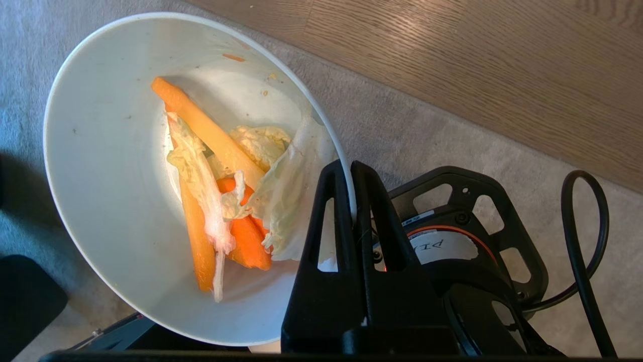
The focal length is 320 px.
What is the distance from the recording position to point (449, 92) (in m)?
0.72

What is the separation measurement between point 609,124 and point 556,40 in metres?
0.22

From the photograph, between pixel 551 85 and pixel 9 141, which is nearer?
pixel 551 85

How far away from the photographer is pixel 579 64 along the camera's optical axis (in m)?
0.67

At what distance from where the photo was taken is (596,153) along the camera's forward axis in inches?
28.16

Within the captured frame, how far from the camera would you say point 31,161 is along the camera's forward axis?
0.95 meters

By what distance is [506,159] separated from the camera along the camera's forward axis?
748mm

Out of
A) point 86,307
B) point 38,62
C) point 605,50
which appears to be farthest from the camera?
point 86,307

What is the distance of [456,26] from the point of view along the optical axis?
0.68m

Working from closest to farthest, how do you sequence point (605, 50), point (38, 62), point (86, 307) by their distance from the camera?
point (605, 50) < point (38, 62) < point (86, 307)

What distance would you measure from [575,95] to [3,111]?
1469mm

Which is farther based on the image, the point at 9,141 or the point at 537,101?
the point at 9,141

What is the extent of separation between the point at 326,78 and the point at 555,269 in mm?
736

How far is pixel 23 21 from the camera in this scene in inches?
32.24

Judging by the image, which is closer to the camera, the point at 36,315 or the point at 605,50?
the point at 605,50

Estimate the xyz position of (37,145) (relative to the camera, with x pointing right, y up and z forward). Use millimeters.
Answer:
(-831, 110, 927)

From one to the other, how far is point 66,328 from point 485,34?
155.9 cm

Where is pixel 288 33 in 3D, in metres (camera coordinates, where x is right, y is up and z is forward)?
(-0.080, 0.337, 0.730)

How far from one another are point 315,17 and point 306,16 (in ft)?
0.06

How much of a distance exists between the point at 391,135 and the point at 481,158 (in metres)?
0.22

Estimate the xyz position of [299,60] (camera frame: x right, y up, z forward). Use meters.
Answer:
(-0.056, 0.281, 0.740)

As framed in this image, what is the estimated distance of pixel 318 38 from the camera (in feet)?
2.38

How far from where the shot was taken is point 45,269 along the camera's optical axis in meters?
1.06
